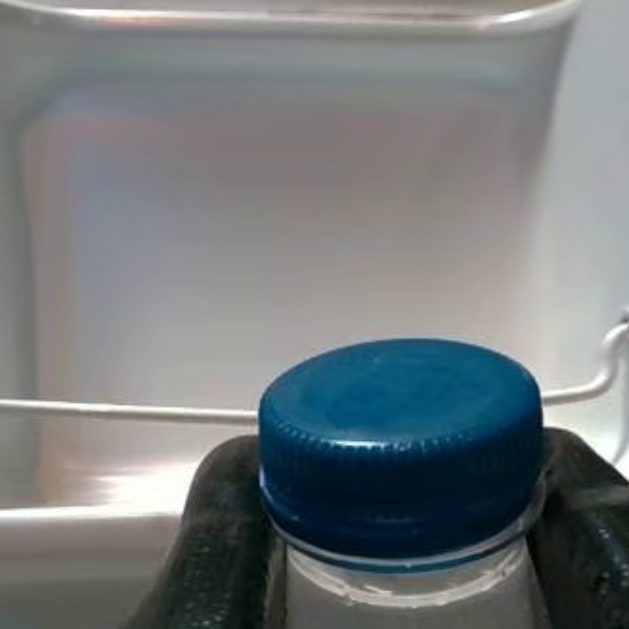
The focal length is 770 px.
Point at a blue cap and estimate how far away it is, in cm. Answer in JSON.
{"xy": [398, 442], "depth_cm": 6.7}
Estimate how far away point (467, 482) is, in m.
0.07
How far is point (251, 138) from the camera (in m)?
0.26
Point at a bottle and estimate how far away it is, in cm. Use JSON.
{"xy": [356, 423], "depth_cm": 7.1}
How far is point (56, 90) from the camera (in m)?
0.25
